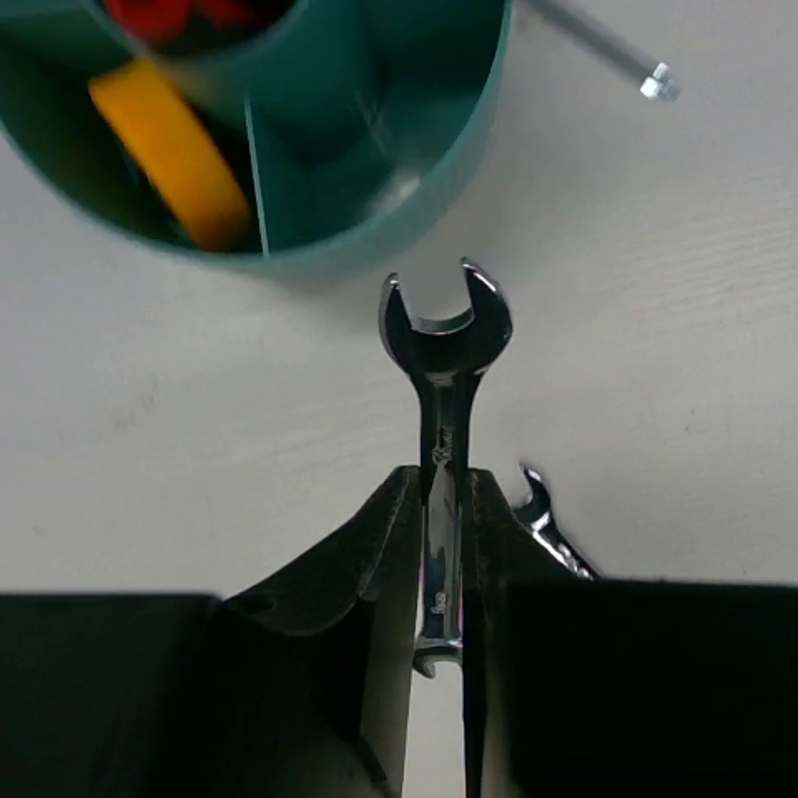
- Pushed sideways the long way to the frame's border, which border does the yellow tape measure hit, left or right?
- right
- To drag the yellow tape measure toward the middle of the image, which side of it do you hold, right or left?
- right
